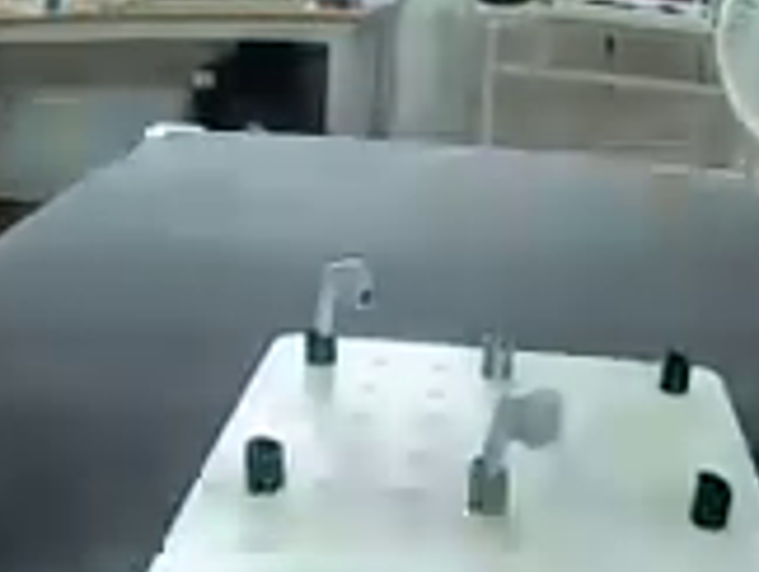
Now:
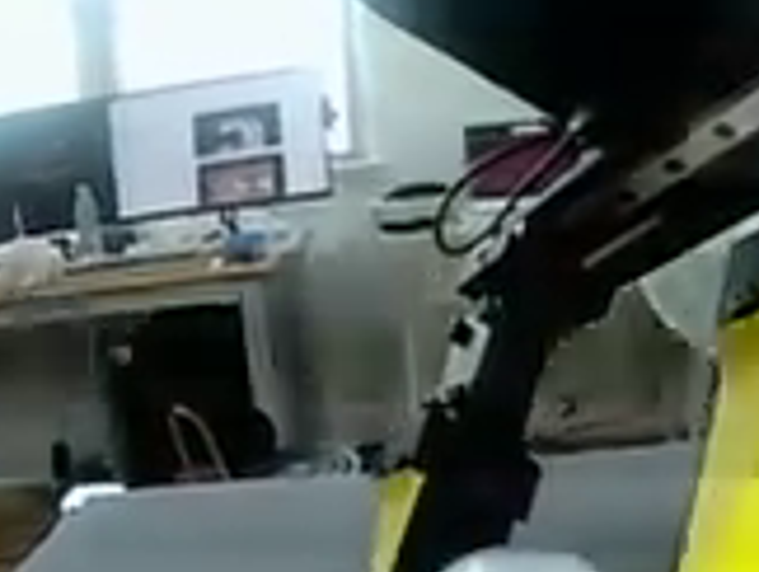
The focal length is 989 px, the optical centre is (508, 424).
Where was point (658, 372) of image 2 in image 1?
hidden
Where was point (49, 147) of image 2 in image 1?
out of view
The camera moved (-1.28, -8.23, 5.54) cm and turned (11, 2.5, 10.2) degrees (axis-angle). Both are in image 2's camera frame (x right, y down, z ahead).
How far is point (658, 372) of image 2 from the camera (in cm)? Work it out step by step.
In image 1: hidden, so can't triangulate
Estimated depth ≈ 265.1 cm
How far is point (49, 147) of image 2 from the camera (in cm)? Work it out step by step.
In image 1: out of view, so can't triangulate
Estimated depth ≈ 225.5 cm
